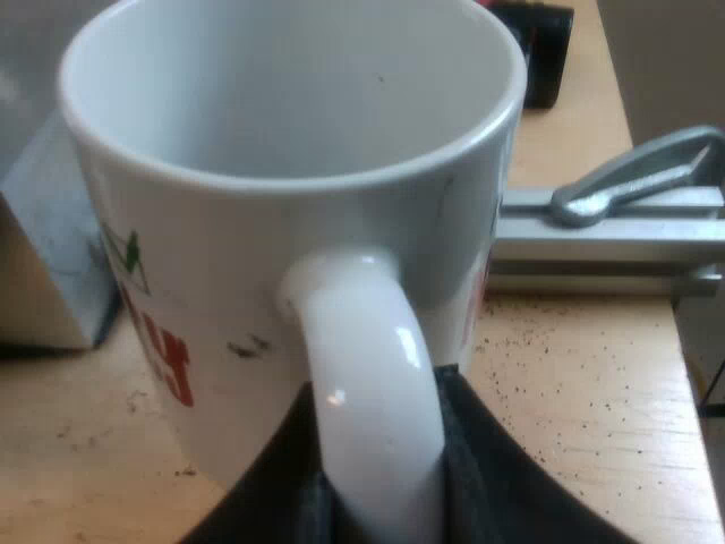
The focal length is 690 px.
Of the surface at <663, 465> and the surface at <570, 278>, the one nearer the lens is the surface at <663, 465>.
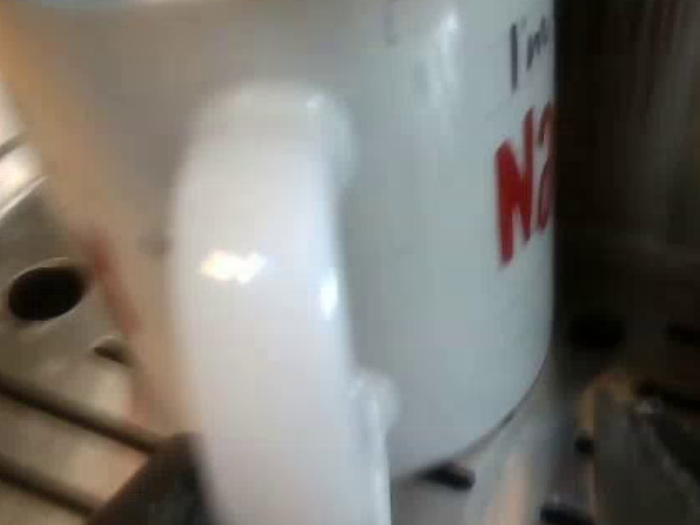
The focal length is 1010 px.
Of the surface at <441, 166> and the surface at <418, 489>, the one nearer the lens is the surface at <441, 166>.
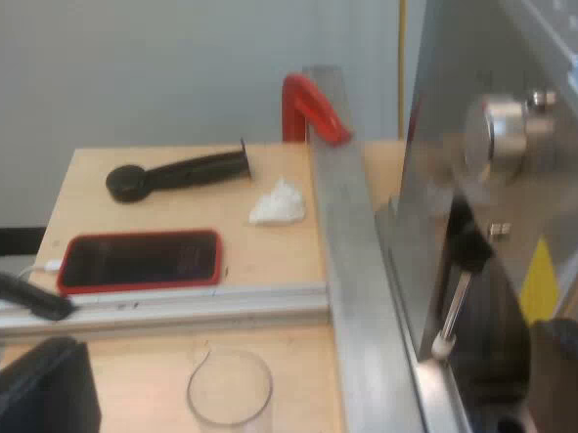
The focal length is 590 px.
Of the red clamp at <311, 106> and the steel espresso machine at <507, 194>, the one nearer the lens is the steel espresso machine.
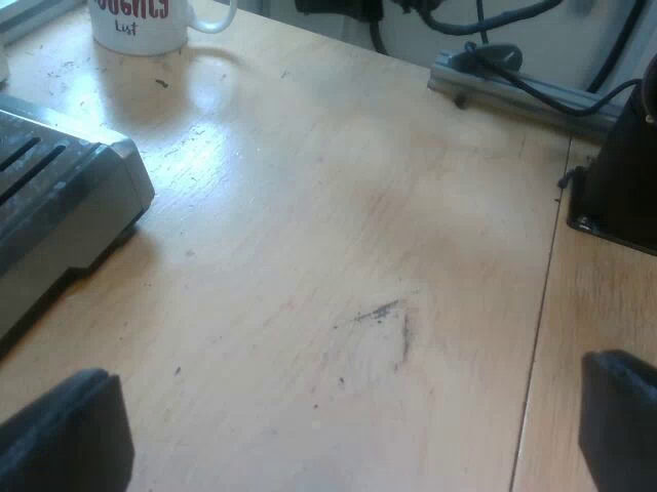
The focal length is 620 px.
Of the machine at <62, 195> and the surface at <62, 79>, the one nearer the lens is the machine at <62, 195>.
